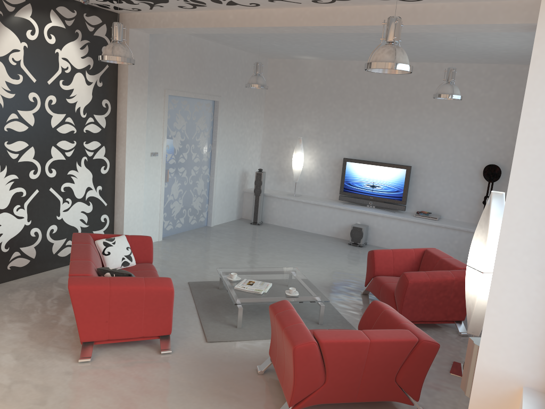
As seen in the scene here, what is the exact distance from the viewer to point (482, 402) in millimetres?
2181

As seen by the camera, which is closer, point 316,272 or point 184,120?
point 316,272

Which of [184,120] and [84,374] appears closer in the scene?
[84,374]

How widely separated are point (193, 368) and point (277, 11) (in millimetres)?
3979

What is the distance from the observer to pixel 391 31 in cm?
368

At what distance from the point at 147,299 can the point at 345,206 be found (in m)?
5.69

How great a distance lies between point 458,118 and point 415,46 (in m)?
2.12

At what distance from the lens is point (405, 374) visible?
11.9 ft

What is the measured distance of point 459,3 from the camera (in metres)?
4.55

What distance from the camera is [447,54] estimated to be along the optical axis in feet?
25.2

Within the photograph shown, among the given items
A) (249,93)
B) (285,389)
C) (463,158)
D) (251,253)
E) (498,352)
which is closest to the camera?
(498,352)

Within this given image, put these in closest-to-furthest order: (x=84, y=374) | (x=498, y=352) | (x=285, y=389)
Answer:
(x=498, y=352) < (x=285, y=389) < (x=84, y=374)

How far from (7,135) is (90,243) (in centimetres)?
166

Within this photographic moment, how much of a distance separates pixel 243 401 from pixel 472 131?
680 centimetres

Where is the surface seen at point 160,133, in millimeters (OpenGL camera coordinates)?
(-1834, 1160, -7764)

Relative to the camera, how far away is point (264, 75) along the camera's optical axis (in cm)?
1033

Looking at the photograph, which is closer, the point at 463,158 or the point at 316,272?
the point at 316,272

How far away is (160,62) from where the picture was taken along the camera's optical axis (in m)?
7.50

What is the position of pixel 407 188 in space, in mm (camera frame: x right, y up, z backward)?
(2591, 300, -9029)

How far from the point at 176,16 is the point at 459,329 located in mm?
5217

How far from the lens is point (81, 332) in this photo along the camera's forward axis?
4219 mm

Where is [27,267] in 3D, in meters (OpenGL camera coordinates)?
(-3.12, -0.80, -6.02)

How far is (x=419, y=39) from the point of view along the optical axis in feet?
21.6
